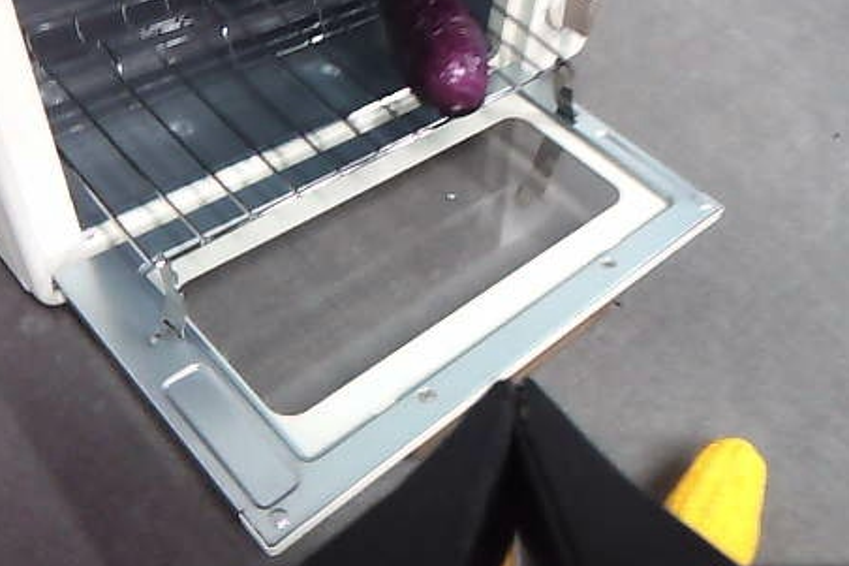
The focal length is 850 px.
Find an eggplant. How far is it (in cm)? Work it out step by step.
Pixel: (438, 42)
Endpoints: (390, 37), (465, 7)
Apparent size = sqrt((465 - 390)^2 + (37 - 7)^2) = 81 px
True size: about 4.2 cm
Depth = focal length * true size / apparent size = 850 * 4.2 / 81 = 44.1 cm
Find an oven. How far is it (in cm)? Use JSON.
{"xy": [158, 94], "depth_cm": 48.3}
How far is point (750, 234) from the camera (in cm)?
52.3
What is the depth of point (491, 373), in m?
0.37
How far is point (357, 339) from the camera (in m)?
0.42
